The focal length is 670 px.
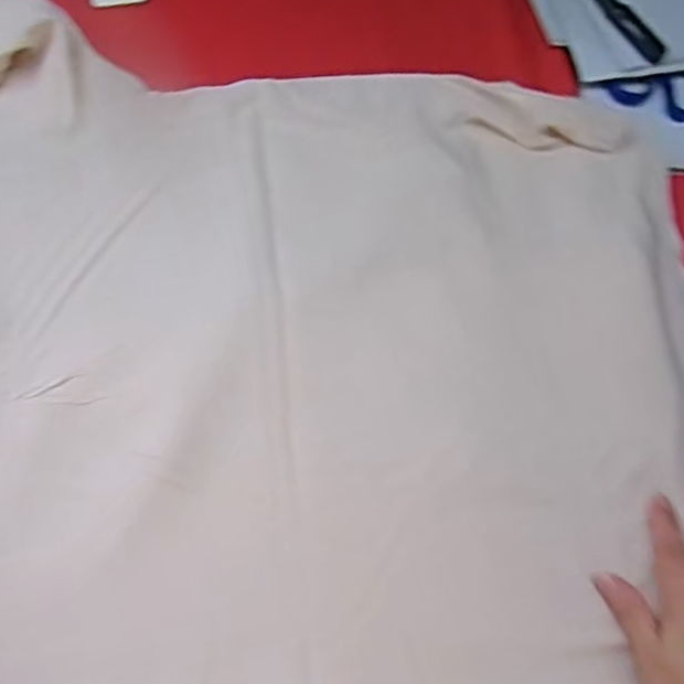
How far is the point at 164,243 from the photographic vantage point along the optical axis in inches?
19.80

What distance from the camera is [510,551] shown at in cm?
45.7

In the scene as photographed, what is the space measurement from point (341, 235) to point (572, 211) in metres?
0.177

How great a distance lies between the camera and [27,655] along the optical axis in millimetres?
368

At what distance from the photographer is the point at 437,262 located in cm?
52.6

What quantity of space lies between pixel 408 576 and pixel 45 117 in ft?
1.432

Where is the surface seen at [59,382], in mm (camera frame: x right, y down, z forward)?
(-196, 28, 444)

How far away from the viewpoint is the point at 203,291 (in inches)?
19.26

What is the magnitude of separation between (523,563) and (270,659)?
17.8cm

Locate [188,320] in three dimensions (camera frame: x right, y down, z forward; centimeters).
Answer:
(-11.2, -1.5, 47.8)

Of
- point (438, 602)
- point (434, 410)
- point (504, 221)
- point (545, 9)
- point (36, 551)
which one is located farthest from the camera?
point (545, 9)

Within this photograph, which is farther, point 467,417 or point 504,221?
point 504,221

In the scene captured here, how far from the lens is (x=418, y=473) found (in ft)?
1.543

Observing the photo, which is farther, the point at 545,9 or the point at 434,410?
the point at 545,9

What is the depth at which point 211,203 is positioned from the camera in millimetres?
521

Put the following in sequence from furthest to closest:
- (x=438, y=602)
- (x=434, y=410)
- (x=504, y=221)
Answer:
(x=504, y=221) > (x=434, y=410) > (x=438, y=602)

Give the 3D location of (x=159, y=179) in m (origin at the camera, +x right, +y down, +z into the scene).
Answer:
(-0.144, -0.126, 0.524)

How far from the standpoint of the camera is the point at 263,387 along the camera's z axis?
0.463 meters

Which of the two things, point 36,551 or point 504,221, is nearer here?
point 36,551

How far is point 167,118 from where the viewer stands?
542mm

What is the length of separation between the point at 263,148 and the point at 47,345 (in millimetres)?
230

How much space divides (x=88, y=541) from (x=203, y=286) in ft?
0.648

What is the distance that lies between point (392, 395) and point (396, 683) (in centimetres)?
18.8
